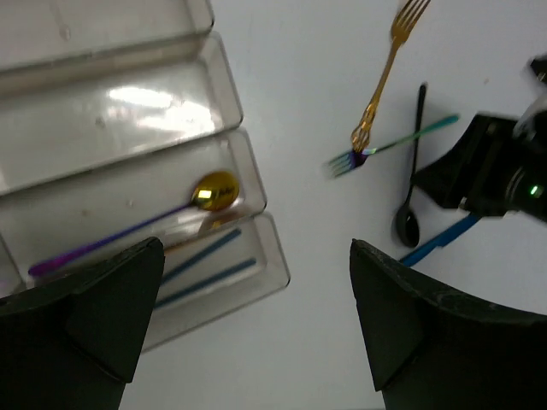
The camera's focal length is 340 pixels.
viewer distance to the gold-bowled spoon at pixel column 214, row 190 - 34.1 cm
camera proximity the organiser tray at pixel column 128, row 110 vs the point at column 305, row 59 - the organiser tray at pixel column 128, row 110
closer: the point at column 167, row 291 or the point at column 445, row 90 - the point at column 167, row 291
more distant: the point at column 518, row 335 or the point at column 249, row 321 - the point at column 249, row 321
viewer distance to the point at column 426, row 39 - 42.6 cm
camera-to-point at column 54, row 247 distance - 30.6 cm
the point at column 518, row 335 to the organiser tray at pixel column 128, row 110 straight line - 33.4 cm
